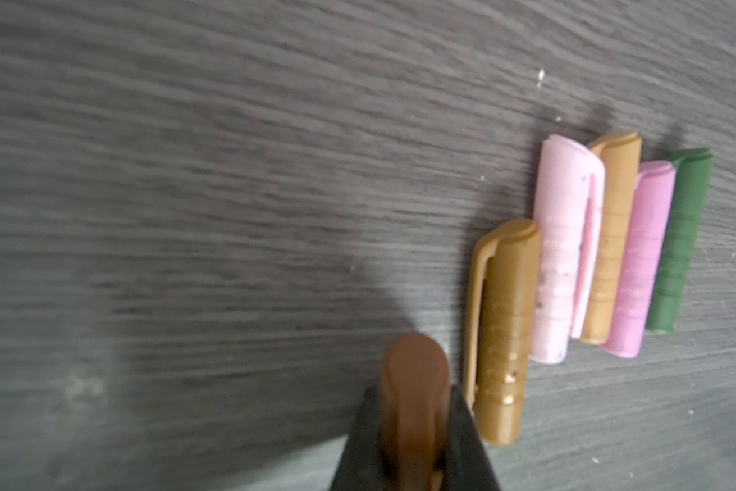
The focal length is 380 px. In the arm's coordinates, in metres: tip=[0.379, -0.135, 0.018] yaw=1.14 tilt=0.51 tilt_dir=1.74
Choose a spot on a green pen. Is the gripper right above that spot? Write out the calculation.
Green pen: at (693, 160)
Where the gripper would land: (395, 396)
Offset right in the image ≈ 0.095 m
Offset up in the image ≈ 0.056 m
Image right, in the arm's axes = (cos(yaw), sin(yaw)) = (cos(1.14), sin(1.14)) = (0.418, 0.909)
Image up, in the arm's axes = (-sin(yaw), cos(yaw)) = (-0.909, 0.418)
Move = offset right * image right + offset up * image up = 0.095 * (0.418, 0.909) + 0.056 * (-0.909, 0.418) = (-0.011, 0.110) m
Goal = tip + move = (0.379, -0.135) + (-0.011, 0.110) = (0.368, -0.025) m
Distance to move = sqrt((-0.011)^2 + 0.110^2) = 0.111 m
Lined up (within 0.02 m)? 0.111 >= 0.02, so no
